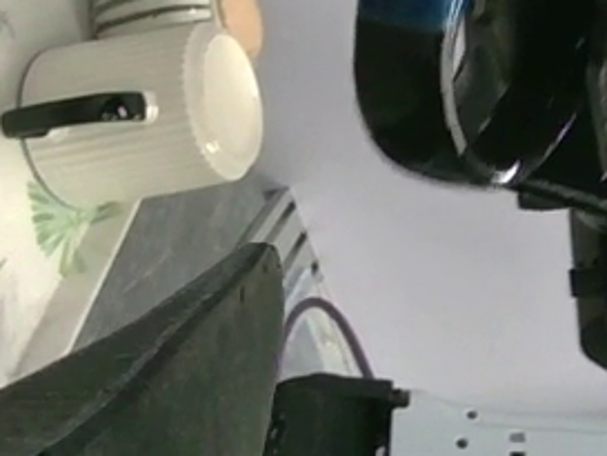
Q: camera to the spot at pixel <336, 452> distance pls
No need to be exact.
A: 50 centimeters.
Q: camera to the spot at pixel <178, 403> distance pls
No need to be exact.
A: 10 centimeters.
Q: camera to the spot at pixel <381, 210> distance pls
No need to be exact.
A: 81 centimeters.
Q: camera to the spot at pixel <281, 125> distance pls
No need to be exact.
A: 80 centimeters.
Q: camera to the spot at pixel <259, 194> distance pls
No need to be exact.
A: 78 centimeters.
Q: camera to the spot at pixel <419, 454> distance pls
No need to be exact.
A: 50 centimeters.
